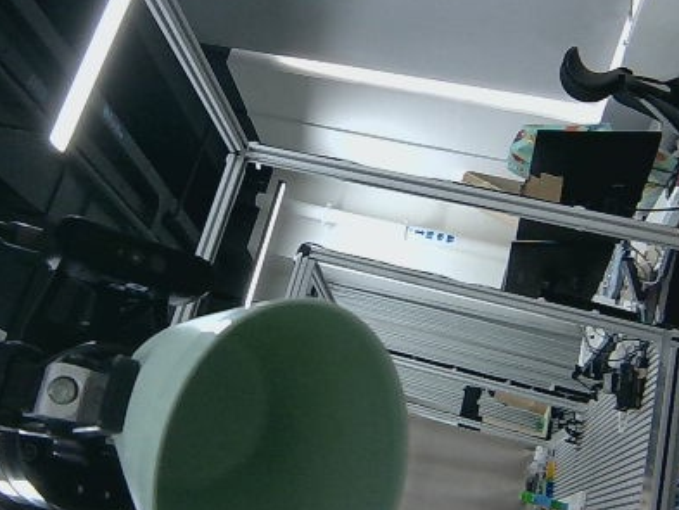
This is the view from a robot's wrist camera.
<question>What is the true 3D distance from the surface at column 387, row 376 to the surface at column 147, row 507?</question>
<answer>~88 millimeters</answer>
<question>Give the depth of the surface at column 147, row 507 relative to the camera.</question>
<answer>~211 millimeters</answer>
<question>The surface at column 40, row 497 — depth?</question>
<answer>~322 millimeters</answer>
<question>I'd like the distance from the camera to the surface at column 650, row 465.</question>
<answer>~1695 millimeters</answer>
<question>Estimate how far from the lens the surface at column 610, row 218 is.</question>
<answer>~1406 millimeters</answer>
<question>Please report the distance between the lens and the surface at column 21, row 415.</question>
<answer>~279 millimeters</answer>
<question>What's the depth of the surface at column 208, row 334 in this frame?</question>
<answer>~232 millimeters</answer>
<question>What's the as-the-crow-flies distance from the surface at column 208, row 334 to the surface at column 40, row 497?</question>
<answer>~143 millimeters</answer>
